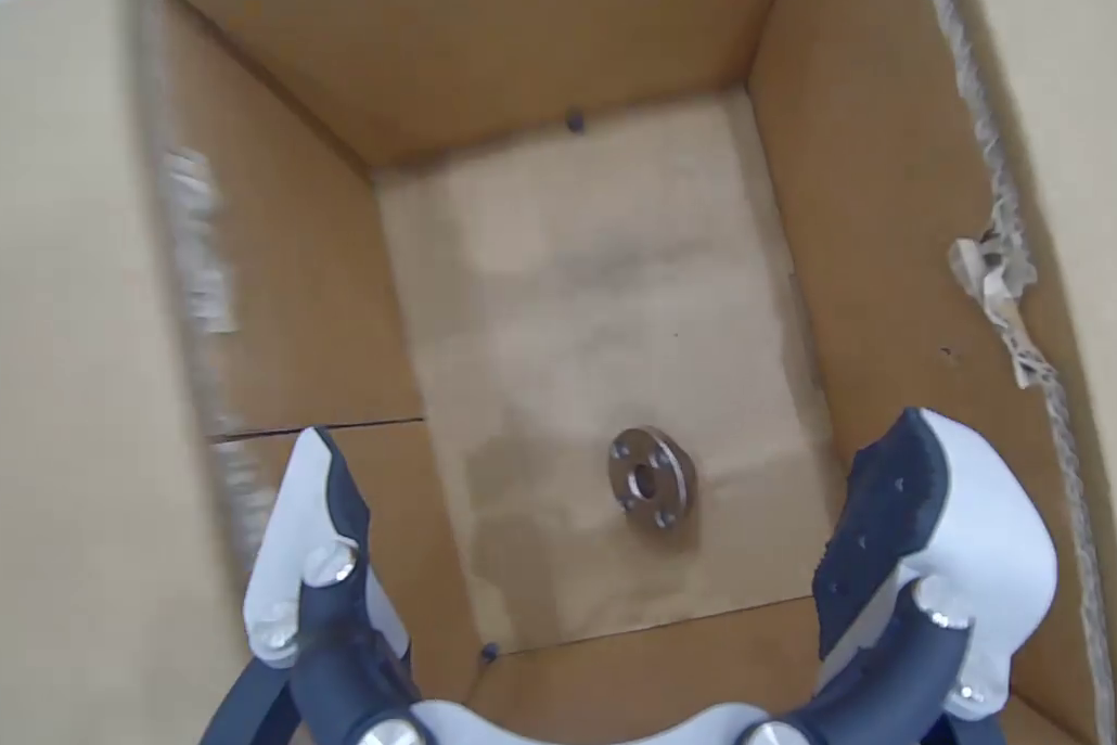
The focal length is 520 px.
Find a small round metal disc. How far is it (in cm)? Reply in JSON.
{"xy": [653, 491], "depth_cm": 26.2}
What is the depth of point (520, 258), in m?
0.287
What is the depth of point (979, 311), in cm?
15.0
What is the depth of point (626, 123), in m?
0.282
